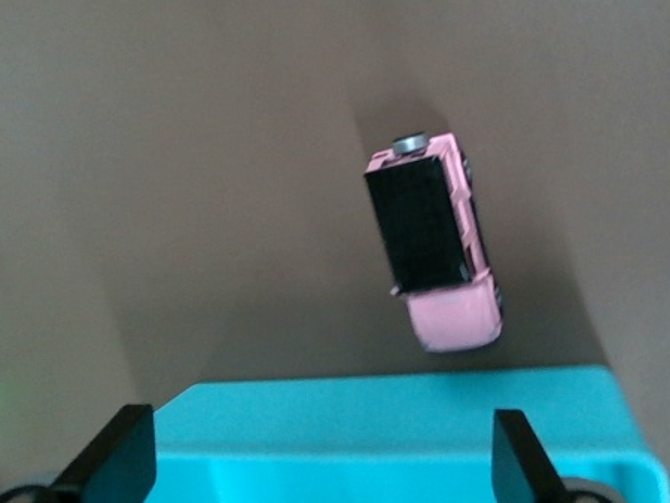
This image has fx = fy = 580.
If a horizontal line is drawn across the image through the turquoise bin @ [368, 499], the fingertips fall above it.
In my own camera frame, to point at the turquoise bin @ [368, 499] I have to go down.
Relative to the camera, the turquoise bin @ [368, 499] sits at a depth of 0.350 m.
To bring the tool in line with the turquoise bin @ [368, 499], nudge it right.
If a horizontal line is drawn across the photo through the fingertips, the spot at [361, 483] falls below it.
